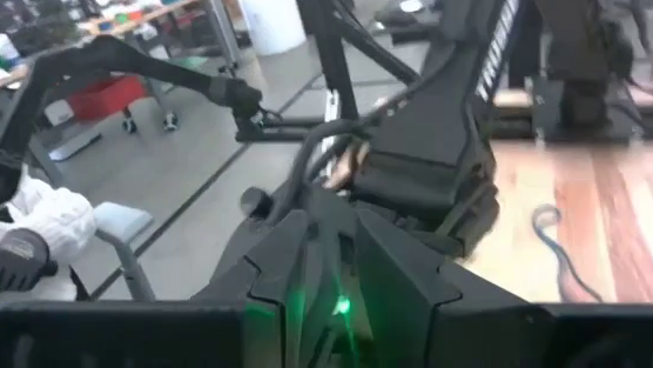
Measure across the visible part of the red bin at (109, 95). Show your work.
Real size: about 62.9 cm
Edges: (73, 111), (141, 83)
Size in pixels = sqrt((141 - 73)^2 + (111 - 83)^2) = 74 px
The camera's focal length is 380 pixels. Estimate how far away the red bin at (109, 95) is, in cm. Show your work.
Depth = focal length * real size / size in pixels = 380 * 62.9 / 74 = 323.0 cm
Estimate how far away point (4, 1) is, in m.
3.479
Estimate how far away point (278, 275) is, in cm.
6.7
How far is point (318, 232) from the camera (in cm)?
16.0
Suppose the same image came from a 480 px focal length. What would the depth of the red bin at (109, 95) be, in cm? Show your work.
Depth = focal length * real size / size in pixels = 480 * 62.9 / 74 = 408.0 cm
